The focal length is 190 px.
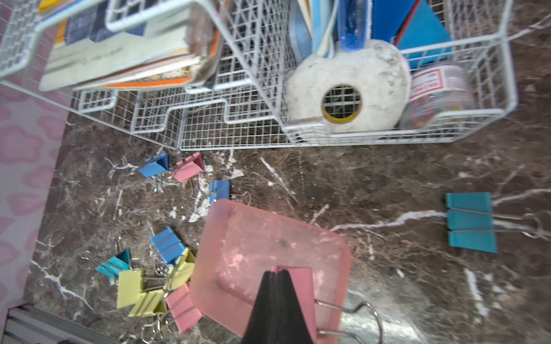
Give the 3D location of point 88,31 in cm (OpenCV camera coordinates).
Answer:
(-16.8, -12.0, 17.5)

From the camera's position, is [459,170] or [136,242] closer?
[459,170]

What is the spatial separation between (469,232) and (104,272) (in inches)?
20.60

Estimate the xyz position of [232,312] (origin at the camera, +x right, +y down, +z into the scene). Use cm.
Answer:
(-5.2, 16.8, 24.6)

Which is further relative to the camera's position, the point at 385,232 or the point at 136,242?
the point at 136,242

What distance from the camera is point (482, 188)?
201 millimetres

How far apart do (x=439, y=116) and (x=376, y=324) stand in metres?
0.206

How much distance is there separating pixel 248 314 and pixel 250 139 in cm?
22.7

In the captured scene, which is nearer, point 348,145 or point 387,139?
point 387,139

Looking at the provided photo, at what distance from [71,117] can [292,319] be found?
72.3 centimetres

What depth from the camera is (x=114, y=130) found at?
17.16 inches

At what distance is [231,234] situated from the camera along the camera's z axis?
287 mm

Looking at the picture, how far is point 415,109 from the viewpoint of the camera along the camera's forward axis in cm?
18.5

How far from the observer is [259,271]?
0.262 meters

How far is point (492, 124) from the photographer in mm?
207

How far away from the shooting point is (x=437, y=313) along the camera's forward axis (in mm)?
194

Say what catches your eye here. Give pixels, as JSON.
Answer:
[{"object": "pink binder clip", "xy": [302, 286]}]

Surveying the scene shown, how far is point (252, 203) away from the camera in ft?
0.936
